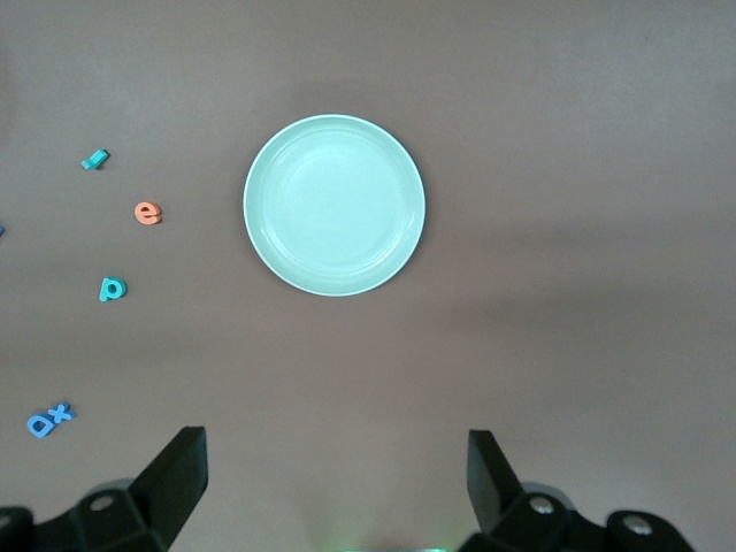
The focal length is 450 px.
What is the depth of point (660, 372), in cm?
57.5
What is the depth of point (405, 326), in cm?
55.4
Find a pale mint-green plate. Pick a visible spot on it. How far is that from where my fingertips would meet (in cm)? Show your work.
Where the fingertips would meet: at (341, 439), depth ≈ 16.4 cm
Pale mint-green plate: at (334, 198), depth ≈ 50.5 cm
Forward = object depth - fingertip depth = 50.5 - 16.4 = 34.1 cm
Right of the fingertips ≈ -3.1 cm
Down from the fingertips ≈ -15.0 cm
Distance = √(forward² + right² + down²) = √(34.1² + (-3.1)² + (-15.0)²) = 37.4 cm
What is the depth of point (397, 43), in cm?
46.5
